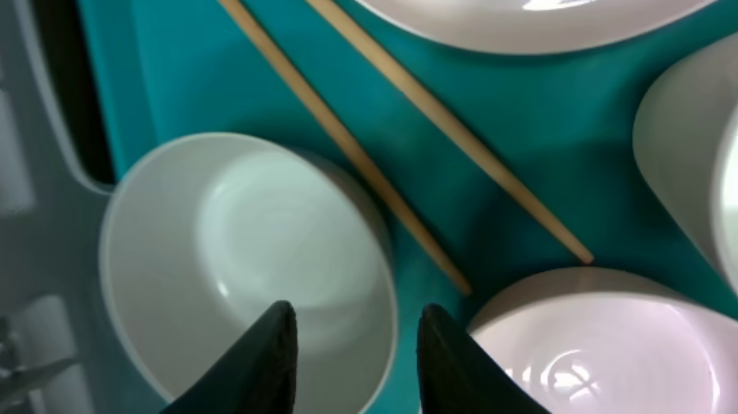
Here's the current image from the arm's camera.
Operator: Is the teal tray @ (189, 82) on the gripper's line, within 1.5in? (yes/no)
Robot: no
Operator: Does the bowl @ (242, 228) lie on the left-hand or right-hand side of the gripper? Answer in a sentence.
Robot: In this image, the bowl @ (242, 228) sits on the gripper's left.
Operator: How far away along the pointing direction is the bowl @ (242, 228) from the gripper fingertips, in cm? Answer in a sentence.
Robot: The gripper's remaining advance to be level with the bowl @ (242, 228) is 10cm.
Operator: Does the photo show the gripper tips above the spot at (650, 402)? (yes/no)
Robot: Yes.
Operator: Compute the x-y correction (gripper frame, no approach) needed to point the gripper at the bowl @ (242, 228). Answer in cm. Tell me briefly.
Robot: Shift 5cm left and 4cm down.
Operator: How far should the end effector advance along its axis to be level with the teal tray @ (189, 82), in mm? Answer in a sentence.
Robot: Looking down the gripper's axis, the fingertips are behind the teal tray @ (189, 82) by 131mm.
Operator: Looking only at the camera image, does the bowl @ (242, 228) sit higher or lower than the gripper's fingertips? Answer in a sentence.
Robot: In the camera image, the bowl @ (242, 228) appears higher than the gripper's fingertips.
